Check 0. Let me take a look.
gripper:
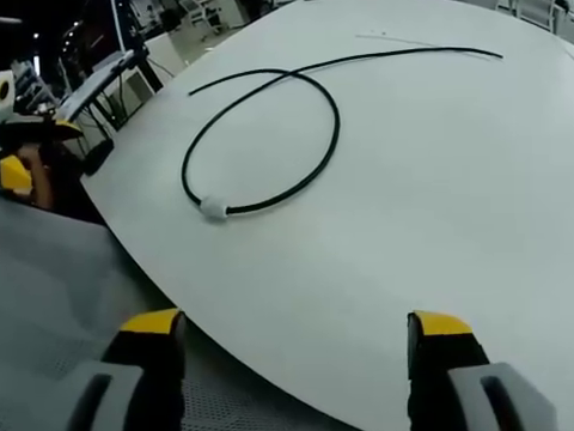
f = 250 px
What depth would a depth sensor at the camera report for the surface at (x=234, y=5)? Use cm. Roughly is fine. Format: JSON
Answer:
{"value_cm": 286}
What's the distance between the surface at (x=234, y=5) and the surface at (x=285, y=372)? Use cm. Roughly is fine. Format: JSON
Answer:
{"value_cm": 440}
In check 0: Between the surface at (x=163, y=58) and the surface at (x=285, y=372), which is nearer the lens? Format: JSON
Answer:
{"value": "surface at (x=285, y=372)"}
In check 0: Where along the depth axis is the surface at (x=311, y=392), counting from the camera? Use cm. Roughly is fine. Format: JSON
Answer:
{"value_cm": 15}
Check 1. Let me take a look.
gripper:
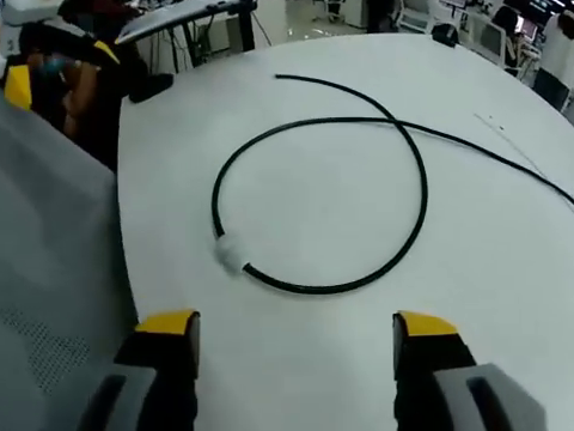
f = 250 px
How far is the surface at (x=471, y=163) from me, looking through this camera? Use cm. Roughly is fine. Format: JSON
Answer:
{"value_cm": 27}
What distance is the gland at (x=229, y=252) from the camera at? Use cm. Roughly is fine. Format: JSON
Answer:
{"value_cm": 20}
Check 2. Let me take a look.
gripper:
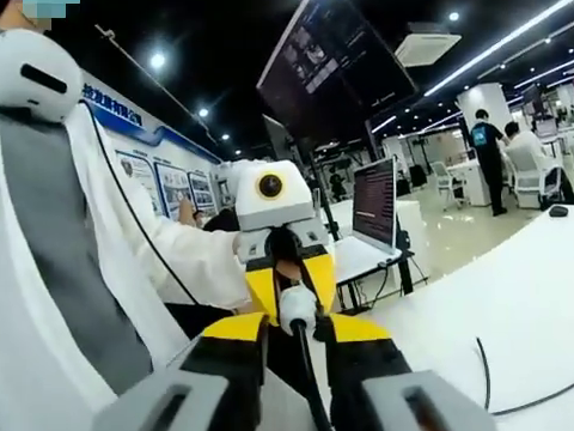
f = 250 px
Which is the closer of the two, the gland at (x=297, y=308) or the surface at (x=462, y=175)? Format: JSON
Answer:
{"value": "gland at (x=297, y=308)"}
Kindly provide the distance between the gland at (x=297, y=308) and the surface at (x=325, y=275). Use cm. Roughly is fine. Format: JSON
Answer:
{"value_cm": 6}
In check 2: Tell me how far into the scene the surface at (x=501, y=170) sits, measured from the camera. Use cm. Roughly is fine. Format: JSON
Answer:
{"value_cm": 245}
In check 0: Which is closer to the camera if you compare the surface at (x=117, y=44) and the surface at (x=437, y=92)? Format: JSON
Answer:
{"value": "surface at (x=437, y=92)"}
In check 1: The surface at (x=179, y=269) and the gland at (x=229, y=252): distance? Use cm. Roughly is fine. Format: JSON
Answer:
{"value_cm": 5}
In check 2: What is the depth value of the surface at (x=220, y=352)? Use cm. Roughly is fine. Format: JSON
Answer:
{"value_cm": 8}
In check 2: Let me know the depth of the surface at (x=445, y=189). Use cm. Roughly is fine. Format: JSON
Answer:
{"value_cm": 399}
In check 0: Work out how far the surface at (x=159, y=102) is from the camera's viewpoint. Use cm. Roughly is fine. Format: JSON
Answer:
{"value_cm": 51}
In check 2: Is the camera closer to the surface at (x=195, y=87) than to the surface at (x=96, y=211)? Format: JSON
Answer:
{"value": false}
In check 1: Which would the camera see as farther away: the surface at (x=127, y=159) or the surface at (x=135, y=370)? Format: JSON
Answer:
{"value": "surface at (x=127, y=159)"}
